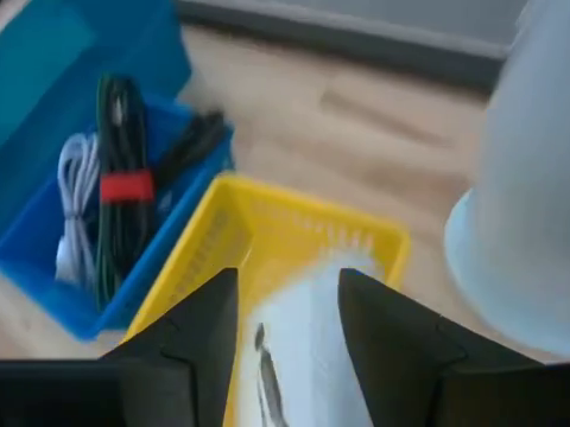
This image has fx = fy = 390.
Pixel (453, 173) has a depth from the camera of 25.7 cm.
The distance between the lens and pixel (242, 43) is 36.3 cm.
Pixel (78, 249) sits 24.9 cm from the camera.
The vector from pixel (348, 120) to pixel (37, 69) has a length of 34.0 cm.
